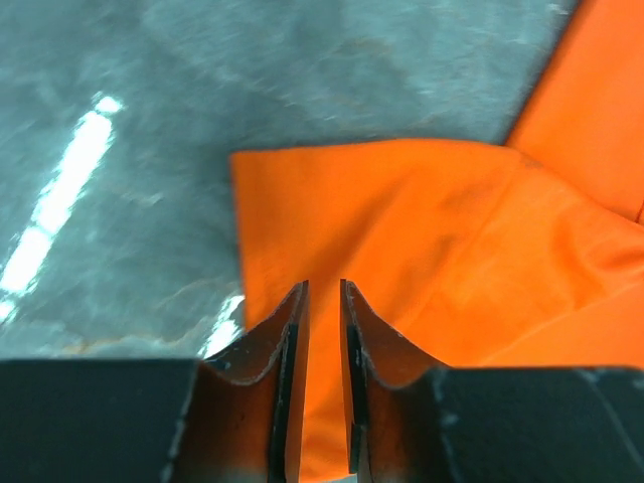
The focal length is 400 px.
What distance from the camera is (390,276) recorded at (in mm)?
192

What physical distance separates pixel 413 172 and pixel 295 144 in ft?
0.180

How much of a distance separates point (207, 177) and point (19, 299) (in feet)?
0.268

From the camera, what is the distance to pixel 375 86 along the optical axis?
0.564 feet

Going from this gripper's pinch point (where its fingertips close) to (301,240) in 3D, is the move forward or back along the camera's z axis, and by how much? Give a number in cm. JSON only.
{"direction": "forward", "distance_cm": 2.2}

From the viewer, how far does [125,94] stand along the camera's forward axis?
0.139 meters

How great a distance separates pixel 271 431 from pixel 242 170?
4.71 inches

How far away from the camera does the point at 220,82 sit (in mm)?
149

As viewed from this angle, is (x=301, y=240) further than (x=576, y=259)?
No

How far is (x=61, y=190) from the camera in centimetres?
13.9

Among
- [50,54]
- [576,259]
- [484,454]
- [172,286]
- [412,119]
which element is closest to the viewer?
[484,454]

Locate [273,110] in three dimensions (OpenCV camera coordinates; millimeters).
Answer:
(-22, -54, 159)

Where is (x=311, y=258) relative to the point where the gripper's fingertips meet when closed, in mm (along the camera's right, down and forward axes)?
(-5, -12, 24)

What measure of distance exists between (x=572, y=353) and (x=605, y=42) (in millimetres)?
195

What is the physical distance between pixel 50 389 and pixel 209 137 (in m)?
0.134

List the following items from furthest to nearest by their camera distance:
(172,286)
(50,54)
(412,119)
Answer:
1. (412,119)
2. (172,286)
3. (50,54)

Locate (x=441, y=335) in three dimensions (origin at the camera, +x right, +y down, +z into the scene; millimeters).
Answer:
(60, 49, 209)

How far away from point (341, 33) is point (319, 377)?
0.491ft

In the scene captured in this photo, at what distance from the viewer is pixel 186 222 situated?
158 millimetres

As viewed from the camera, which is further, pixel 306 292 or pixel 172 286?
pixel 172 286

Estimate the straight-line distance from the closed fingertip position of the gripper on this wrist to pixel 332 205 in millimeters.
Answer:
42

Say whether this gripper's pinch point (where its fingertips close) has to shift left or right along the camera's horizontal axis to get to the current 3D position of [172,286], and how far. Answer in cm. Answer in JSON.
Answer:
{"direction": "left", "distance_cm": 6.2}

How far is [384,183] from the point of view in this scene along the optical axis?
0.177 meters

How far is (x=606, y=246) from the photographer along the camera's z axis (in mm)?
221

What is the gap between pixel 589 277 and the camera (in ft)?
0.749

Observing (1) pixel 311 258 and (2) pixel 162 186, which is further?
(1) pixel 311 258

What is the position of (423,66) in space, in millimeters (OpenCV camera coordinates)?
(43, -80, 178)
